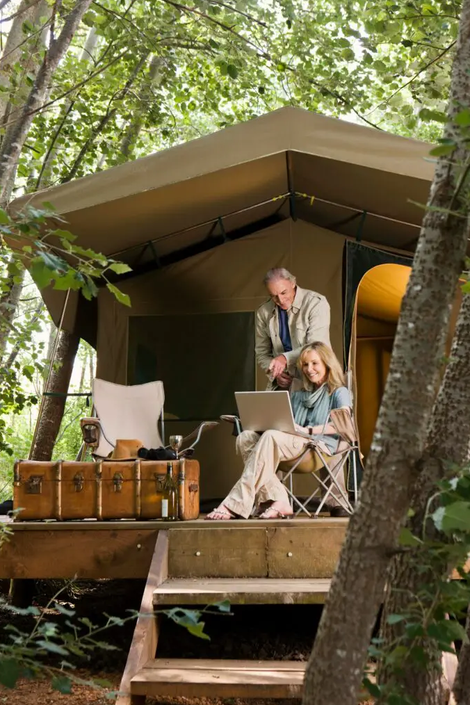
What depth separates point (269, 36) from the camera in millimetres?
7268

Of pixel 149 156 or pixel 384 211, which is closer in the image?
pixel 149 156

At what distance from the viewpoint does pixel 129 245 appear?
16.3 ft

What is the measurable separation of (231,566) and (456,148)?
2257mm

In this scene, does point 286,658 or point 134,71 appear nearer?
point 286,658

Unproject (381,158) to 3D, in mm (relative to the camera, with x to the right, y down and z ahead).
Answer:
(762, -1008, 3772)

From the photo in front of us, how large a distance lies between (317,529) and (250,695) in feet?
2.92

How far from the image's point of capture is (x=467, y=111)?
3.73 ft

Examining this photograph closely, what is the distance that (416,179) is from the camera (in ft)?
13.0

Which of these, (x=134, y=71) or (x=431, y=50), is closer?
(x=431, y=50)

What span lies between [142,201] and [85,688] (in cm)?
253

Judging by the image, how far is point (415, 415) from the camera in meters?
1.41

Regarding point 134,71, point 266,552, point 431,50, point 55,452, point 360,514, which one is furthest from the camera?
point 55,452

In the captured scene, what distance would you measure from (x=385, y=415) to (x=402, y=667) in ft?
1.75

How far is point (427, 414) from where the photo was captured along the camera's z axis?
1.42m

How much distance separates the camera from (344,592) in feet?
4.52

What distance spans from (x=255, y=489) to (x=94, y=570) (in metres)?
0.84

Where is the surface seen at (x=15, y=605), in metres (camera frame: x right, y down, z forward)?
(-1.32, 1.52, 4.36)

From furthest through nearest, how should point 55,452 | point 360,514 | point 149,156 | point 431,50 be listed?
point 55,452 > point 431,50 > point 149,156 > point 360,514

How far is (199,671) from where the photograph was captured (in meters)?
2.48

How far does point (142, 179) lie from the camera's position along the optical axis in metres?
3.85

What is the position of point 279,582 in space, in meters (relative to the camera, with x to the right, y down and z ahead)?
(0.18, 0.95, 2.98)

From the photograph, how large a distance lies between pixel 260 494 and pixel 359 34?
319 cm
